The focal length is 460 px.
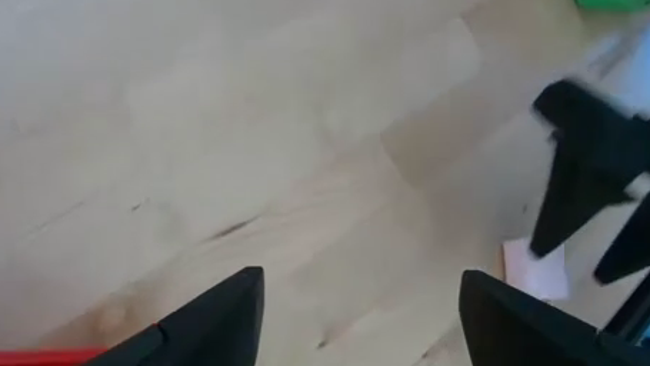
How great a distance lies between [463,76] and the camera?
0.37m

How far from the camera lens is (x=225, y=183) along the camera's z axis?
10.75 inches

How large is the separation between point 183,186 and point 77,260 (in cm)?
6.7

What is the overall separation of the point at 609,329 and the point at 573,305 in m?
0.05

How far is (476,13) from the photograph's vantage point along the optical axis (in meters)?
0.39

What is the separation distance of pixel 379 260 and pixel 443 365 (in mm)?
85

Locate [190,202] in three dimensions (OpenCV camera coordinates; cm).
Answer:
(-7.7, 1.1, 26.2)

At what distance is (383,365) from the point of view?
0.956 feet

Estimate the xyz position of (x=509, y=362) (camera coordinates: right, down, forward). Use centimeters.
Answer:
(3.3, 3.2, 8.2)

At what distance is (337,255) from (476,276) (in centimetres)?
19.7

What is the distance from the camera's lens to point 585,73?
0.44m

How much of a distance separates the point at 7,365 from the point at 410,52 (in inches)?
12.30

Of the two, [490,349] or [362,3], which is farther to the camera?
[362,3]

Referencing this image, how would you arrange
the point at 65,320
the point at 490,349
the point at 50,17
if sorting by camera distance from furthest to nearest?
the point at 50,17
the point at 65,320
the point at 490,349

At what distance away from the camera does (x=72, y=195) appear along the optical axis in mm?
237

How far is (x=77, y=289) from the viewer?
229 millimetres

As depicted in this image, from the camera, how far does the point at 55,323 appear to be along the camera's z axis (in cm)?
22.2

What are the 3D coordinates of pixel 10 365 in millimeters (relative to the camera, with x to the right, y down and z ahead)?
(-131, 76, 185)

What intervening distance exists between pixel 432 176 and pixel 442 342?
117 mm

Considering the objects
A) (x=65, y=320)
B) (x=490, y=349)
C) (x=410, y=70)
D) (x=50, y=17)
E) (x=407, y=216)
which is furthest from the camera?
(x=410, y=70)

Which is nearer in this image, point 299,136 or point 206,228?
point 206,228

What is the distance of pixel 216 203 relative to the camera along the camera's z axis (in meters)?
0.27

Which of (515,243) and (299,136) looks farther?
(515,243)
